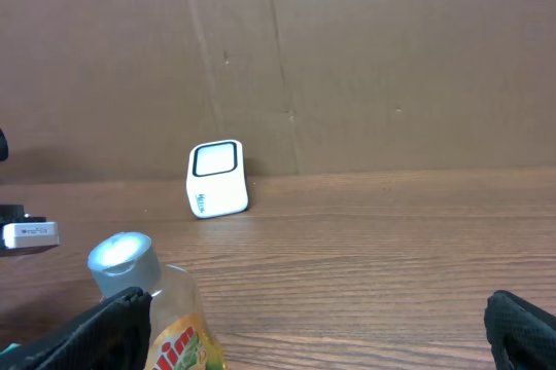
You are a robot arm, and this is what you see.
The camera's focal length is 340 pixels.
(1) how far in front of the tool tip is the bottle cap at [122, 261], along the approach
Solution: 7.5 centimeters.
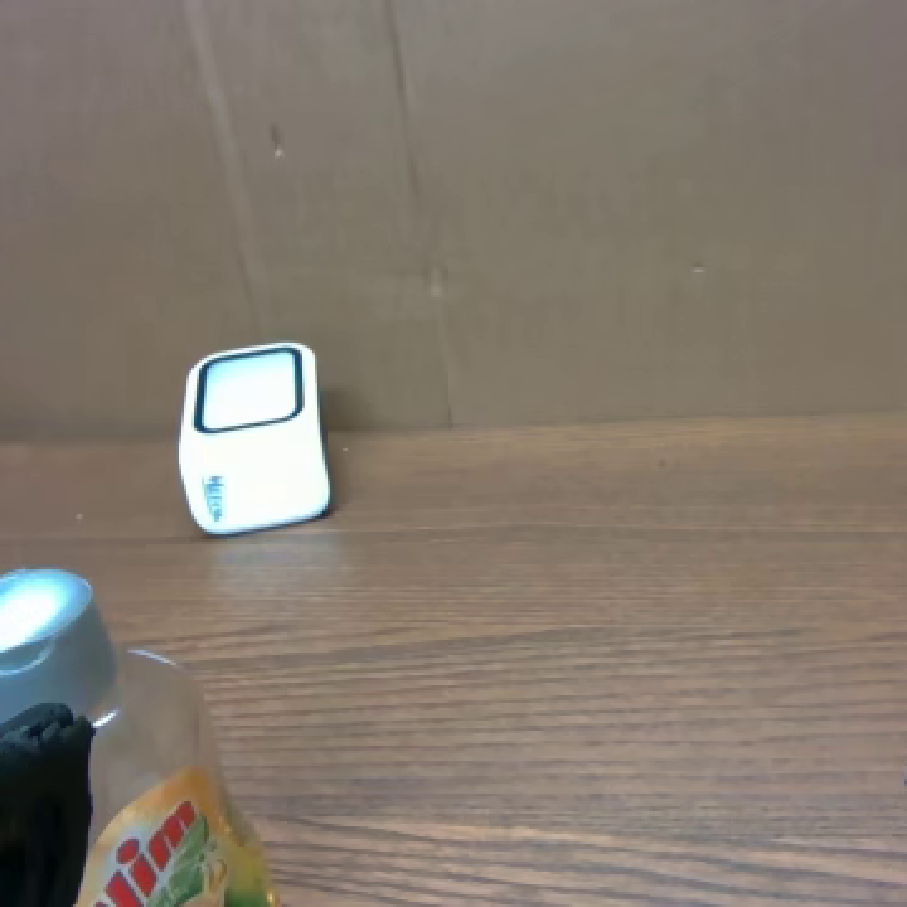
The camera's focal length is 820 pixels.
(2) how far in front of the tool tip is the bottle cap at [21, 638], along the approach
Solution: 7.4 centimeters.
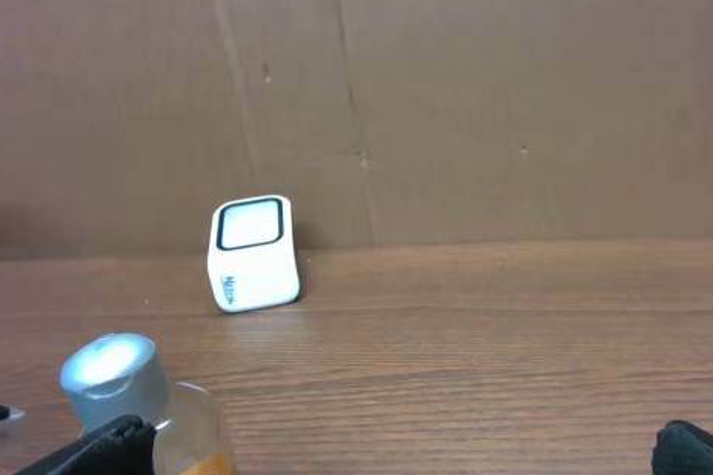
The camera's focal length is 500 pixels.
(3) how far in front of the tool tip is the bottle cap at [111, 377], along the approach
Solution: 7.4 centimeters.
